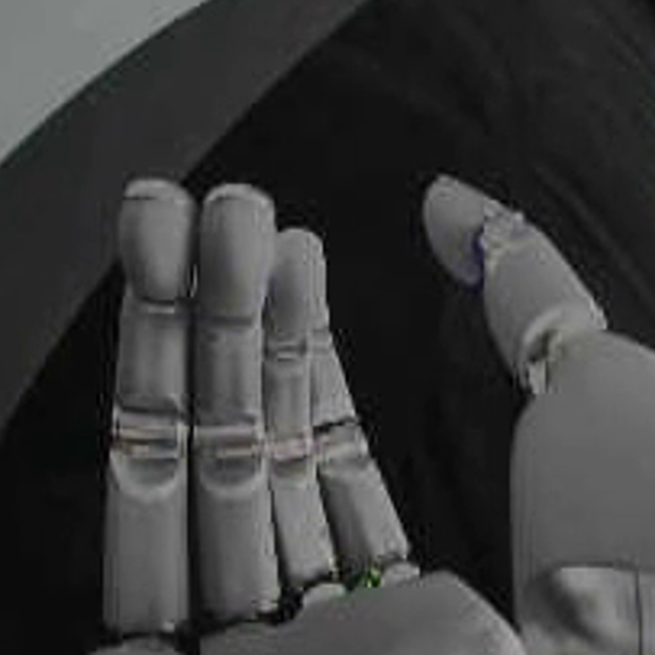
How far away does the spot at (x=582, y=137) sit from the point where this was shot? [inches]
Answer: 44.7in
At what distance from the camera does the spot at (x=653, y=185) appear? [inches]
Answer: 46.7in
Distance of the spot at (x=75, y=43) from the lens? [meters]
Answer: 0.129m
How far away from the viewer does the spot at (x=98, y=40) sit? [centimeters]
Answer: 13.9cm
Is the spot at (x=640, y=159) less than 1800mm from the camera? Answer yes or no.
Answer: yes
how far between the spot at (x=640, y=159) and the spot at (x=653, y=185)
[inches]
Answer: 3.5in
